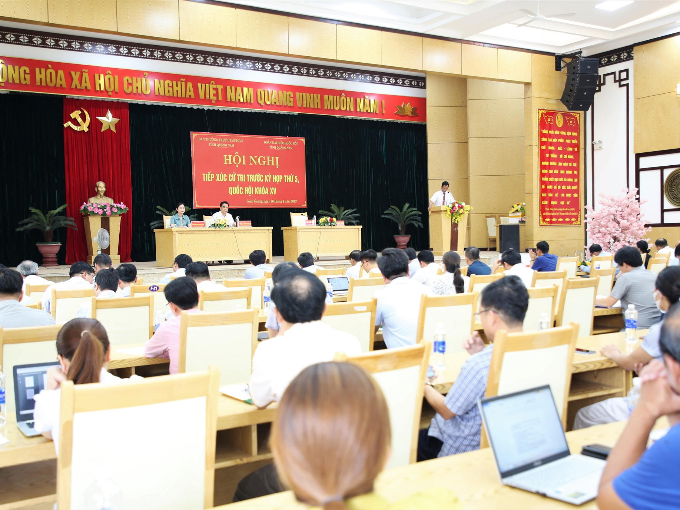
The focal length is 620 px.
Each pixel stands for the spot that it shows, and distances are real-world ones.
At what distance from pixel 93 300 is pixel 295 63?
378 inches

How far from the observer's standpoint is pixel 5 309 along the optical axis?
3261mm

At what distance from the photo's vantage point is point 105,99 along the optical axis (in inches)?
429

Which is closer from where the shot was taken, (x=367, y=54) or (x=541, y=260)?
(x=541, y=260)

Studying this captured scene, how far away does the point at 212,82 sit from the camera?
11.5 m

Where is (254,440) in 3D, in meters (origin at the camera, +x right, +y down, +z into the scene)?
(-0.30, 0.66, 2.21)

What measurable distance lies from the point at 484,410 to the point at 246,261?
31.5ft

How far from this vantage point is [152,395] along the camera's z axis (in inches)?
59.3

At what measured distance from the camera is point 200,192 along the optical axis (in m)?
12.1

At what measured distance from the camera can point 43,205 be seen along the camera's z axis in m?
10.9

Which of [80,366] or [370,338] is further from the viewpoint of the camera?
[370,338]

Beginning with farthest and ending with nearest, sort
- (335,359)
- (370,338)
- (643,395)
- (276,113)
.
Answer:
(276,113), (370,338), (335,359), (643,395)

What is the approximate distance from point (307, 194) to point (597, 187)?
6036 millimetres

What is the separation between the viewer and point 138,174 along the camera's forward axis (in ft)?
38.5

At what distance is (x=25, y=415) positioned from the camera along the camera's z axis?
2.06m

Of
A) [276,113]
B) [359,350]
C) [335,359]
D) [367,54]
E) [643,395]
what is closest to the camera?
[643,395]

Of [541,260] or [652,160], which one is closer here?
[541,260]

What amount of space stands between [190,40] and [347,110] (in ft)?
15.8

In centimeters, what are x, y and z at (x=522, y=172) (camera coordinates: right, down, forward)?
(402, -181, 1357)

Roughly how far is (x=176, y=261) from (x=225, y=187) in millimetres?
6464

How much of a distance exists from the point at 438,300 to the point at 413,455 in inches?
67.6

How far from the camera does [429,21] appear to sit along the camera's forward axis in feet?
34.5

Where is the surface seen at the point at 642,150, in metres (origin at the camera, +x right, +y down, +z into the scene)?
(5.81, -2.01, 11.77)
